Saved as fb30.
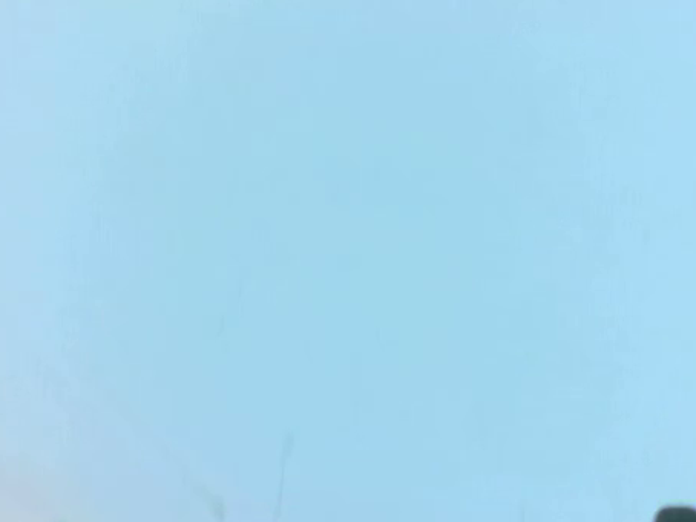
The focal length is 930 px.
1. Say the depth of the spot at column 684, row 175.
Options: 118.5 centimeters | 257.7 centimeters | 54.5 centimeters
54.5 centimeters
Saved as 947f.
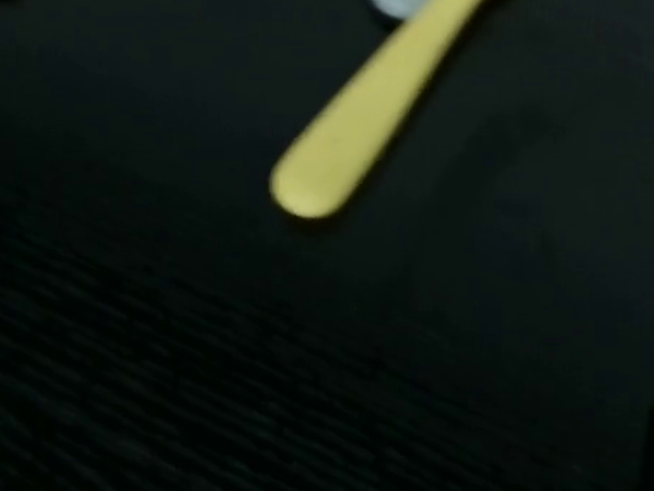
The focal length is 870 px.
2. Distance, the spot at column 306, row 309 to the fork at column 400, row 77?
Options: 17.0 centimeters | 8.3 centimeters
8.3 centimeters
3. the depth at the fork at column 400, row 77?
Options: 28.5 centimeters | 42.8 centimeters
28.5 centimeters
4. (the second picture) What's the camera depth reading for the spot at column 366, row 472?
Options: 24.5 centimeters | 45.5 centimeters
24.5 centimeters
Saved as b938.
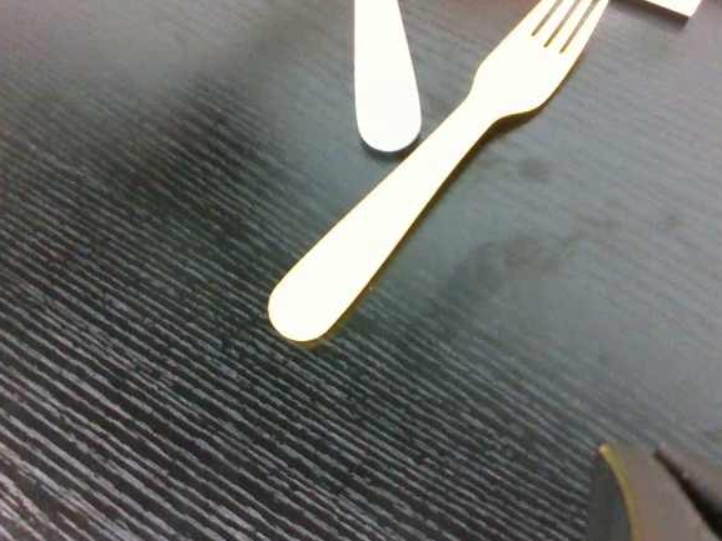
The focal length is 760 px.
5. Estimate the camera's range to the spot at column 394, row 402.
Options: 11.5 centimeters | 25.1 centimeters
25.1 centimeters
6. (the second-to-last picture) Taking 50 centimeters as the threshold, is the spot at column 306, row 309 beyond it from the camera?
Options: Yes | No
No
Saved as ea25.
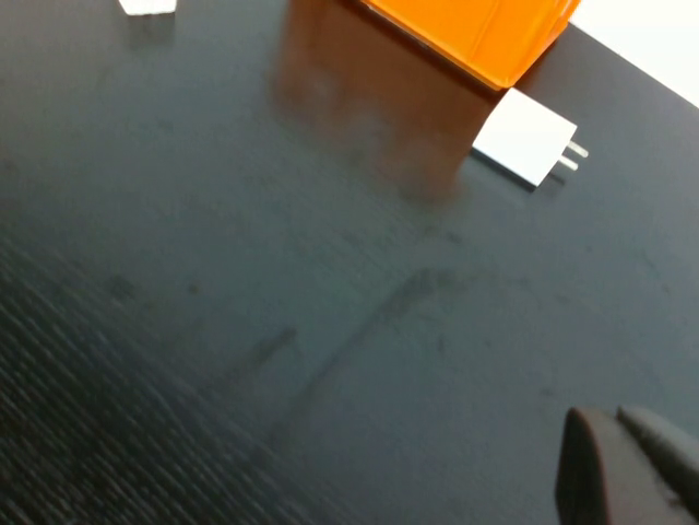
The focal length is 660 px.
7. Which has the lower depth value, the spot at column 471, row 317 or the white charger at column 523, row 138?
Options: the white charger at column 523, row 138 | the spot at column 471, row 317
the spot at column 471, row 317
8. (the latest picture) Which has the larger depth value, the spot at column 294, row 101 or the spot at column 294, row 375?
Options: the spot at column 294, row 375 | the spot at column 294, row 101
the spot at column 294, row 101
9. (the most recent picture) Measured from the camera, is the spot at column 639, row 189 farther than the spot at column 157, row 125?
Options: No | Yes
Yes
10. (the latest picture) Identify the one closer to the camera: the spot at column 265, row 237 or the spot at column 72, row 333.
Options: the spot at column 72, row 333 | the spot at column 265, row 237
the spot at column 72, row 333
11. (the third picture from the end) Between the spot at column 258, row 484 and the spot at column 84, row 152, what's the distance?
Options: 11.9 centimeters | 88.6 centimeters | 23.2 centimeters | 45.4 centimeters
11.9 centimeters
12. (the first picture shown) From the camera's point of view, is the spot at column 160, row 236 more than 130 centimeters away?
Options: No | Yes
No
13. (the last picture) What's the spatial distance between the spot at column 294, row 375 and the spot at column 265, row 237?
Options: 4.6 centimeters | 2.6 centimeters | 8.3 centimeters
8.3 centimeters
